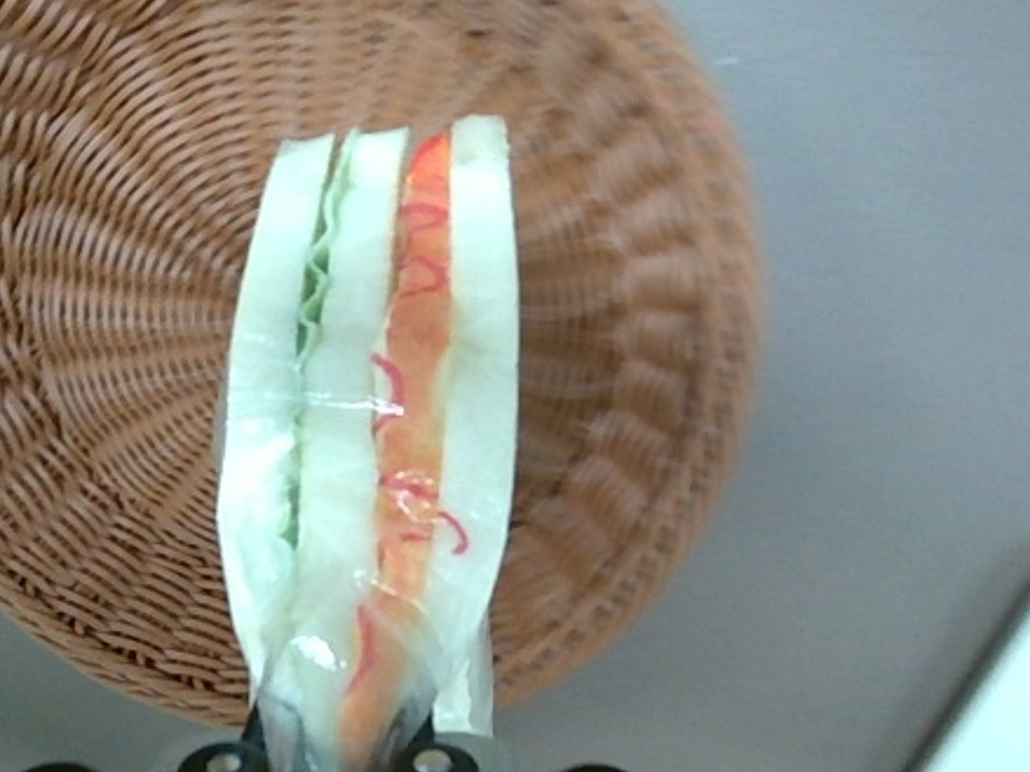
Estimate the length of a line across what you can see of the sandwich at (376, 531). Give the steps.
Actual size ≈ 4.4 cm
Edges: (218, 522), (506, 540)
Size in pixels = √((506 − 218)² + (540 − 522)²) = 289 px
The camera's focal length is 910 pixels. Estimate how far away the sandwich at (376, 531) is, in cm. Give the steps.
Distance = focal length × actual size ÷ size in pixels = 910 × 4.4 ÷ 289 = 13.9 cm
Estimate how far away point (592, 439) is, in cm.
31.9
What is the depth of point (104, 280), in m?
0.33
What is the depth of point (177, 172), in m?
0.31
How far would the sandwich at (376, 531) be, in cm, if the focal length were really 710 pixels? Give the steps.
Distance = focal length × actual size ÷ size in pixels = 710 × 4.4 ÷ 289 = 10.8 cm
